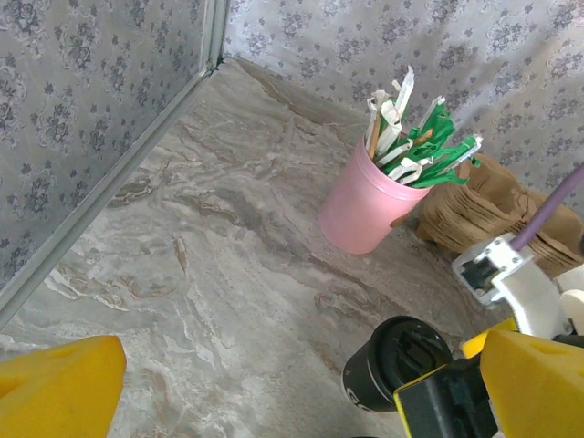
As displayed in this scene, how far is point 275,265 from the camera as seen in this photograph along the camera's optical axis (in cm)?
48.2

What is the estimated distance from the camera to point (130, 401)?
348 mm

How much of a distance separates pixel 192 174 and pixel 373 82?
41.5 centimetres

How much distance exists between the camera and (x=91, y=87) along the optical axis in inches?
16.59

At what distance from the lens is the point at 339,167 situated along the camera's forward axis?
0.631m

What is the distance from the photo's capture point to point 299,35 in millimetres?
681

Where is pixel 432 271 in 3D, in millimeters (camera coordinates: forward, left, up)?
(558, -212, -81)

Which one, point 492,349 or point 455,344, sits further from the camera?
point 455,344

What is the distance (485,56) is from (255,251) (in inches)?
20.83

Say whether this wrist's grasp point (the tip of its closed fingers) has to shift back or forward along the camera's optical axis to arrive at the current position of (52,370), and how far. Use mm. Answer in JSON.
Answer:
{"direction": "back", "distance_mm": 22}

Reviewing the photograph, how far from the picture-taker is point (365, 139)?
43.9cm

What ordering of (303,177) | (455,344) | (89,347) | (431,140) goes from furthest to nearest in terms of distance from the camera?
(303,177) > (455,344) > (431,140) > (89,347)

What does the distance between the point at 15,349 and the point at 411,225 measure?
54.6cm

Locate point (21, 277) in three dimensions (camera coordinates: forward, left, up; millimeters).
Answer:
(396, 308, -65)

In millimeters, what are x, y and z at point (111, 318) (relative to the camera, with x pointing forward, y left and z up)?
(386, 201, -107)

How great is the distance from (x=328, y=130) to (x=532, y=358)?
0.641 meters

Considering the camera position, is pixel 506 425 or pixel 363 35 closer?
pixel 506 425

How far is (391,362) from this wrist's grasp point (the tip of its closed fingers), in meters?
0.261

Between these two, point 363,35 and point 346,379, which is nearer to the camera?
point 346,379

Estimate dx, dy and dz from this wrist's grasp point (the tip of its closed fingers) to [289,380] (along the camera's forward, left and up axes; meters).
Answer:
(0.311, 0.009, -0.147)

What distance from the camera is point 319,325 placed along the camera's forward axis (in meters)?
0.452

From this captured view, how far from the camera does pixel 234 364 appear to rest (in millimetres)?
396

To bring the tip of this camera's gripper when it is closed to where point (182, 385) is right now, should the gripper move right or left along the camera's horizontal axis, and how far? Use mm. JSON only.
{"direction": "left", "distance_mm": 120}

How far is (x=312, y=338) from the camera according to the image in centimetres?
44.0

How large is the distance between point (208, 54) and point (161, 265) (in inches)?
19.20

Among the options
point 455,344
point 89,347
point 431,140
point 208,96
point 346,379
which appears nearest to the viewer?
point 89,347

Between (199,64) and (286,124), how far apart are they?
24.1 centimetres
